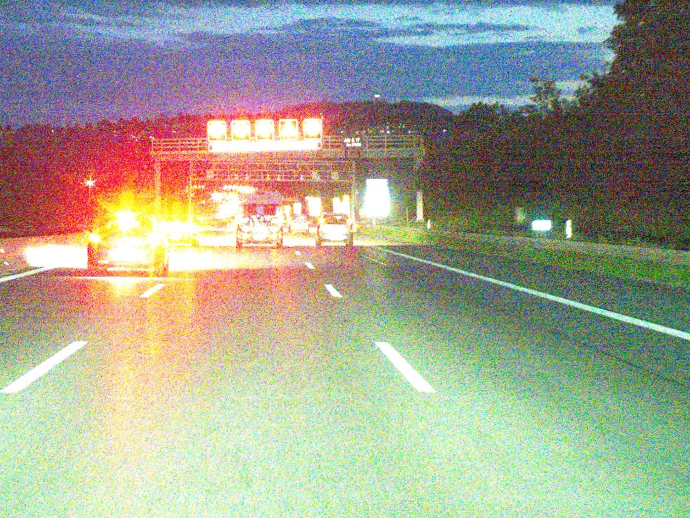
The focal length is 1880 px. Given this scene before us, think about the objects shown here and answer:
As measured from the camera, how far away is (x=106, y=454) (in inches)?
460

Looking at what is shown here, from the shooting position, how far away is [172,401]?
15.0 metres

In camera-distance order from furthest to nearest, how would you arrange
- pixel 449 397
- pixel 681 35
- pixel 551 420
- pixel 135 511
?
pixel 681 35
pixel 449 397
pixel 551 420
pixel 135 511

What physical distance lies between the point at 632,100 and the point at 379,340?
55763 millimetres

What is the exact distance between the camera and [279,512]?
9.59 m

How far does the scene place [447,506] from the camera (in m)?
9.82

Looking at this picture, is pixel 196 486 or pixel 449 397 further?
pixel 449 397

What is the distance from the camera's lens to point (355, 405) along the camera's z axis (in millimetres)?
14683

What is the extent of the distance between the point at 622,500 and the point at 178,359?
373 inches

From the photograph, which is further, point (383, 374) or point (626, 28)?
point (626, 28)

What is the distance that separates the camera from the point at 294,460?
11493mm

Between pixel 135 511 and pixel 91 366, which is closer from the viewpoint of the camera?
pixel 135 511

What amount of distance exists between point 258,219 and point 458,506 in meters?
69.6

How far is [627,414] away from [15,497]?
19.5 feet

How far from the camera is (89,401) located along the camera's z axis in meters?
14.8

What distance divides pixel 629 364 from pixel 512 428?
6156 millimetres

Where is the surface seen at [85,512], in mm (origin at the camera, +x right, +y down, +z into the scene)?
(-1315, 1275, 9501)

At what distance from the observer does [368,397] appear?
50.2 feet

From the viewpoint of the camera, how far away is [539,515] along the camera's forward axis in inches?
375

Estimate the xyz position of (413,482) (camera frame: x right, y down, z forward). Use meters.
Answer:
(0.38, 1.24, 10.54)

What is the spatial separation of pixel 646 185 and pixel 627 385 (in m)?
56.4

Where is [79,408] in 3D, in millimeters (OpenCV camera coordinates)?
(-2019, 1131, 14273)

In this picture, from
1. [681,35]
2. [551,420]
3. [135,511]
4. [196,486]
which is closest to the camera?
[135,511]
